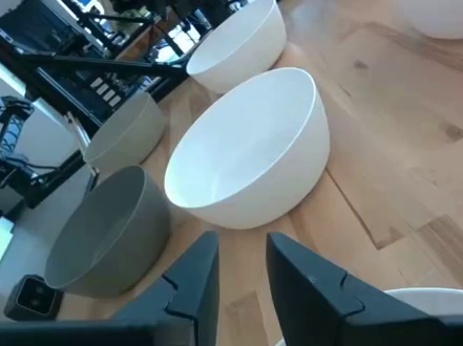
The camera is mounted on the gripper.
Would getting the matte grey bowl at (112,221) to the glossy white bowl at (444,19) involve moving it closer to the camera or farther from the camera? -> closer
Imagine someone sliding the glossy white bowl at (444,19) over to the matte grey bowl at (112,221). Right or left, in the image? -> left
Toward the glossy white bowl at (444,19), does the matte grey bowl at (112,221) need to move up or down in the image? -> up
